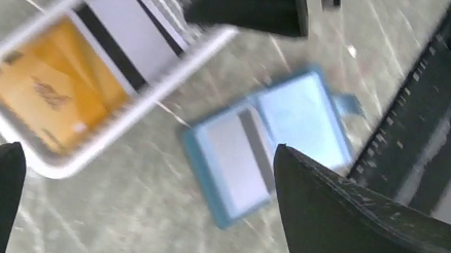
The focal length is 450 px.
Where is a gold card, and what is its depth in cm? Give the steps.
Pixel: (53, 83)
Edges: (22, 46), (95, 127)
Apparent size = √((95 − 22)² + (127 − 46)²) = 109 px
Actual size ≈ 8.7 cm
Distance = focal length × actual size / apparent size = 450 × 8.7 / 109 = 35.9 cm
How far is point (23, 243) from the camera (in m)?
0.368
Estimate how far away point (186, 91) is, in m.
0.412
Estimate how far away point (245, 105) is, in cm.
41.9
